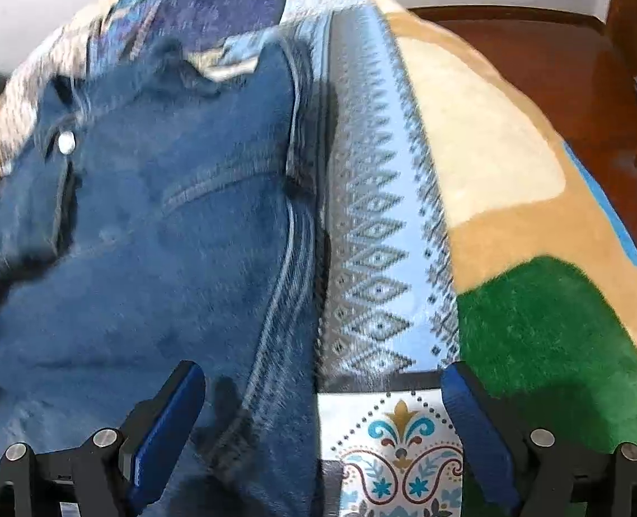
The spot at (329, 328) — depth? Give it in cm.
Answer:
roughly 13.3 cm
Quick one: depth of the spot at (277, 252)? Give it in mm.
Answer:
roughly 141 mm
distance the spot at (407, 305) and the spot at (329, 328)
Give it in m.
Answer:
roughly 0.032 m
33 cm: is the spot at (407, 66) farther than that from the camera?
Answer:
no
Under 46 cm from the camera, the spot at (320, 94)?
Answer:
yes
